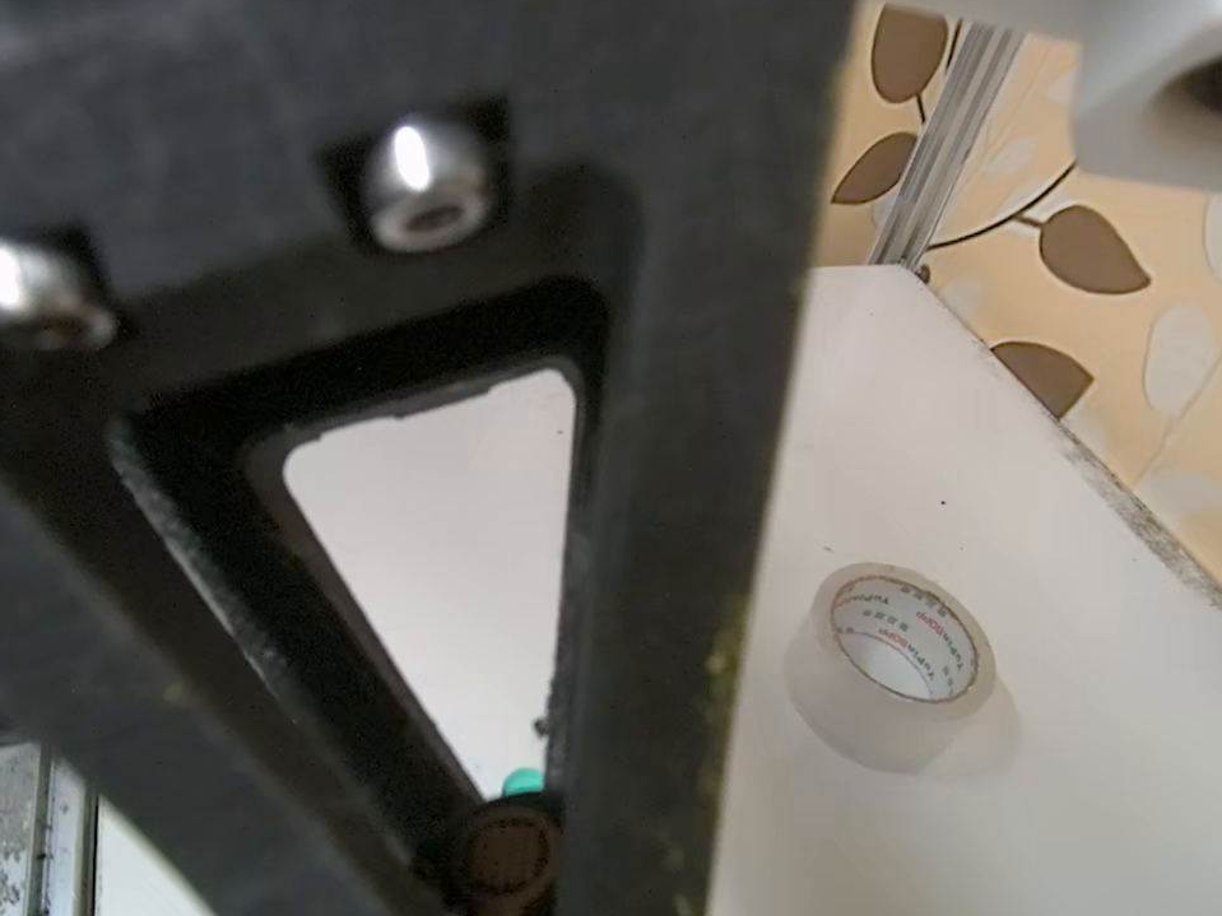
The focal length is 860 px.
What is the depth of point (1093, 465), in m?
0.646
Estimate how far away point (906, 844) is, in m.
0.421
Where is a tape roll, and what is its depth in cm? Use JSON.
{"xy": [886, 728], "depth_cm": 43.9}
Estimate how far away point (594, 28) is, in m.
0.042
